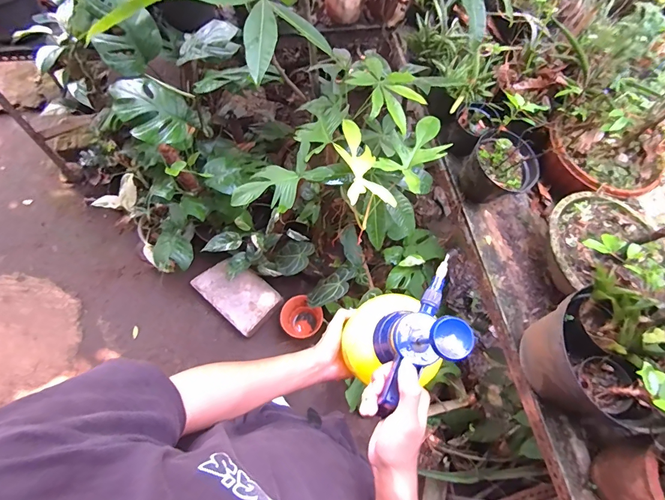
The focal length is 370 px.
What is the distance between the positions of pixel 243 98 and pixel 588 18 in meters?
1.28

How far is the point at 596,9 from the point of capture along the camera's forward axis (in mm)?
1034

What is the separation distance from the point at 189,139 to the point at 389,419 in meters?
0.98

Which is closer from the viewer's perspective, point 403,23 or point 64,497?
point 64,497

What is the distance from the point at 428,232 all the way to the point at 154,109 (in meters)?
0.91

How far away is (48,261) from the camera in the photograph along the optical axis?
1.53 m

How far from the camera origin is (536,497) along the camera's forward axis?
1.04 m

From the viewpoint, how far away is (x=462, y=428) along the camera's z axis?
124.6cm

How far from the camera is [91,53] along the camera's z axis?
1.08 m

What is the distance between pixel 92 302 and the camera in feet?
4.94

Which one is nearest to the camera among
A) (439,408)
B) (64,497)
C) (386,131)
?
(64,497)

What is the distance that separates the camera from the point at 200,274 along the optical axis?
4.861ft

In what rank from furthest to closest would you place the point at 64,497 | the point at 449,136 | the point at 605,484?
the point at 449,136 > the point at 605,484 > the point at 64,497

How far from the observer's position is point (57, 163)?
167.7 centimetres

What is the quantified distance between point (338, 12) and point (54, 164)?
1462mm

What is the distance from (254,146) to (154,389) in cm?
115.3

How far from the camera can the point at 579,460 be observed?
0.77 m

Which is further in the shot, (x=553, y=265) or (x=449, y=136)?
(x=449, y=136)

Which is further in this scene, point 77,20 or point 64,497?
point 77,20

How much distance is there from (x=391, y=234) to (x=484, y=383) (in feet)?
2.03

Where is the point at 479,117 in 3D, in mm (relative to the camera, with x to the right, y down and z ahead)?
(412, -370, 1021)

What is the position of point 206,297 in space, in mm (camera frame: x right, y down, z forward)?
(-496, 185, 1432)

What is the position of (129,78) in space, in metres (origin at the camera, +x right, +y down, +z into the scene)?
(-0.555, -0.469, 1.000)
